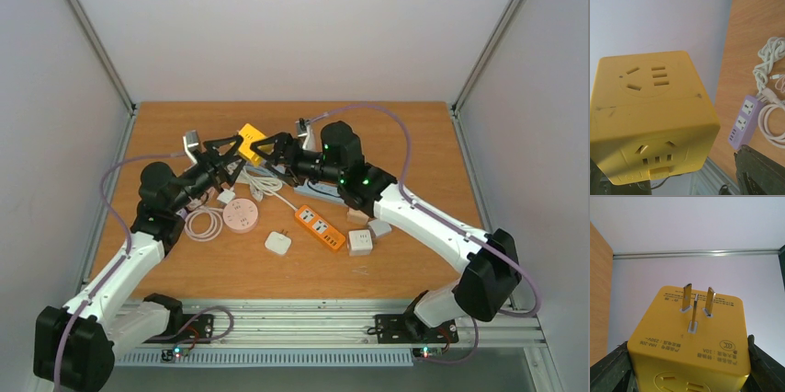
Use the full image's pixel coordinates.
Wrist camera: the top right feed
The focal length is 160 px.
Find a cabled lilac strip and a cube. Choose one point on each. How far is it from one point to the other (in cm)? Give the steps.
Cabled lilac strip: pixel (745, 122), depth ≈ 43.1 cm
Cube: pixel (649, 118), depth ≈ 7.0 cm
Difference in the image plane ≈ 22.4 cm
Depth difference = 43.1 − 7.0 = 36.1 cm
Straight-line distance = √(difference in the image plane² + depth difference²) = √(22.4² + 36.1²) = 42.5 cm
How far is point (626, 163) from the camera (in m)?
0.080
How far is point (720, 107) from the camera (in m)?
0.594
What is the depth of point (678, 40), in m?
0.634
